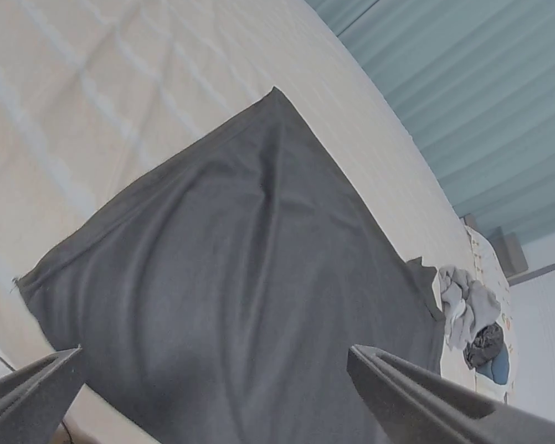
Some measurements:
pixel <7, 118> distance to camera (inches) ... 5.8
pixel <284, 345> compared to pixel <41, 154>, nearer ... pixel <41, 154>
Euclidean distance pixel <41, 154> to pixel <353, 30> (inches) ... 64.5
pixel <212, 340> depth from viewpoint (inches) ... 8.2
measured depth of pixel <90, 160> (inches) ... 7.5
